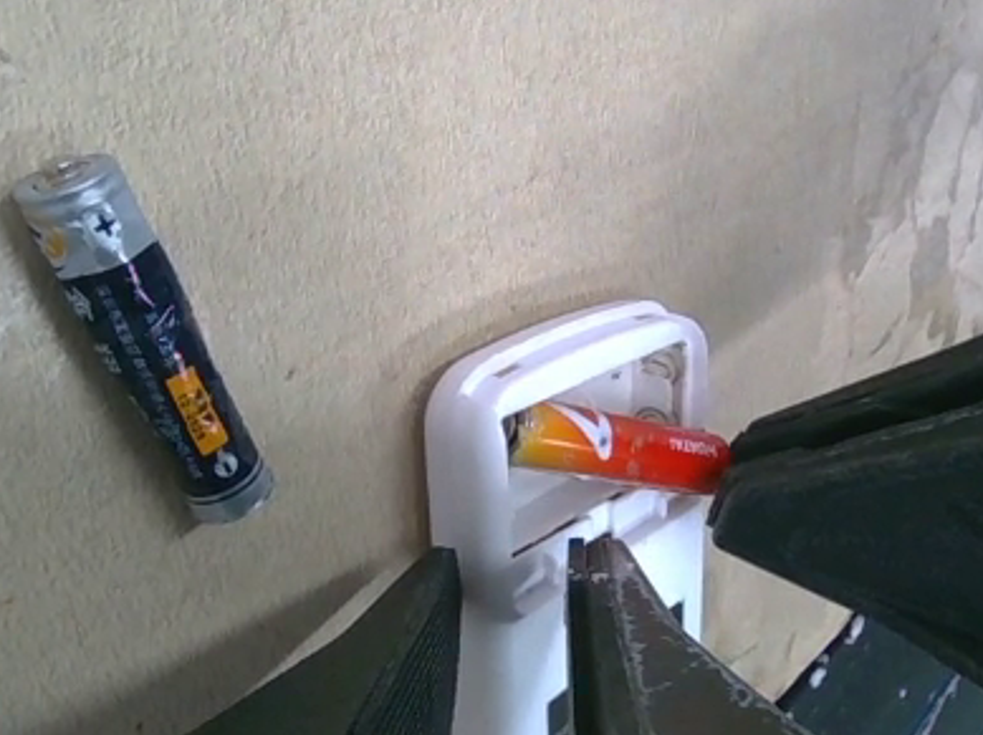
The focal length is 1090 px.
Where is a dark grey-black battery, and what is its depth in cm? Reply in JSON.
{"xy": [142, 337], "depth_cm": 10.9}
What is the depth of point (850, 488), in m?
0.153
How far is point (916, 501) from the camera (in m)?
0.150
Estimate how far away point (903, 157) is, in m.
0.260
